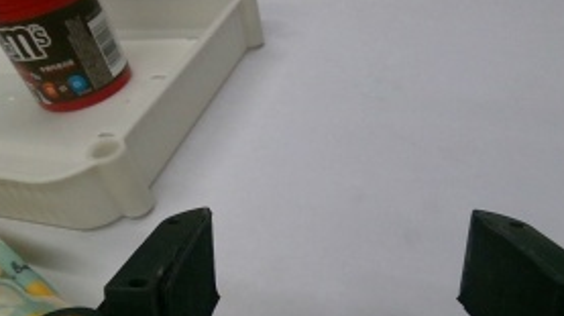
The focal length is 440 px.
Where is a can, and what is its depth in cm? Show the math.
Pixel: (45, 17)
Opposite edges: (6, 53), (101, 10)
Span in the image = √((101 − 6)² + (53 − 10)²) = 104 px
Physical span ≈ 5.9 cm
Distance = focal length × physical span ÷ span in the image = 440 × 5.9 ÷ 104 = 25.0 cm
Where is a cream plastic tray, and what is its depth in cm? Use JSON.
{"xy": [9, 160], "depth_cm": 25.5}
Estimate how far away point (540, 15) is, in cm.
28.2
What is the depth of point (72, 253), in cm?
20.0
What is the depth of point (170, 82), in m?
0.22
